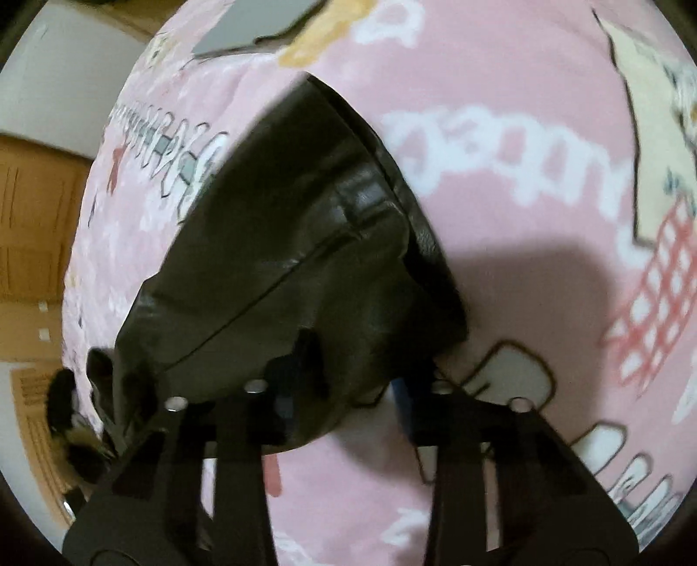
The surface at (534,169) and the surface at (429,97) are 7.8 centimetres apart.
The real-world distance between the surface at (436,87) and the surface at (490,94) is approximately 3.5 centimetres.
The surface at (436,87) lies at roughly 13.6 centimetres from the camera.
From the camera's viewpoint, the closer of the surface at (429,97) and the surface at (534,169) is the surface at (534,169).
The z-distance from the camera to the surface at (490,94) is 12.0 centimetres.
